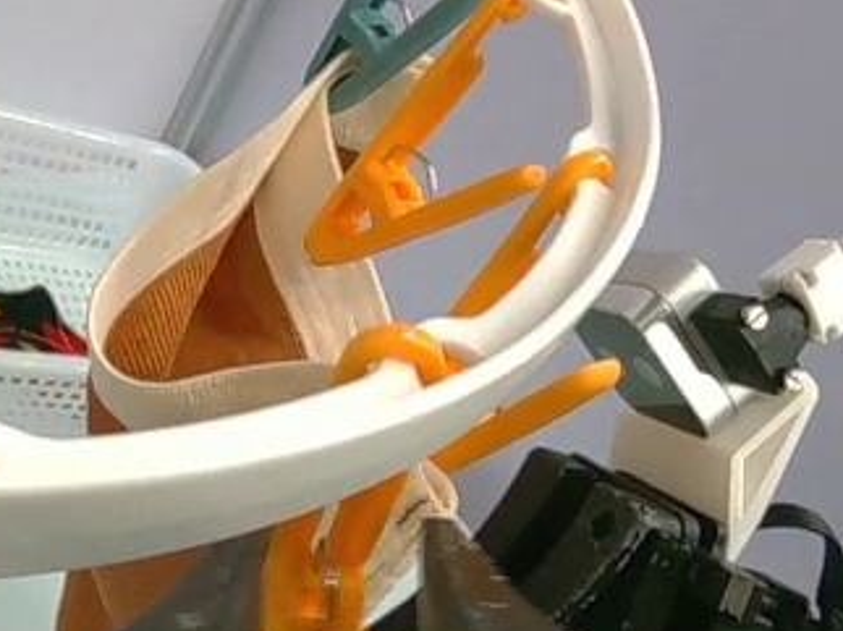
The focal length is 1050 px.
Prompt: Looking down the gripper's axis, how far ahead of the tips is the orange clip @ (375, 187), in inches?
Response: ~3.8 in

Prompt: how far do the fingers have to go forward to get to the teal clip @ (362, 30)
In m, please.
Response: ~0.141 m

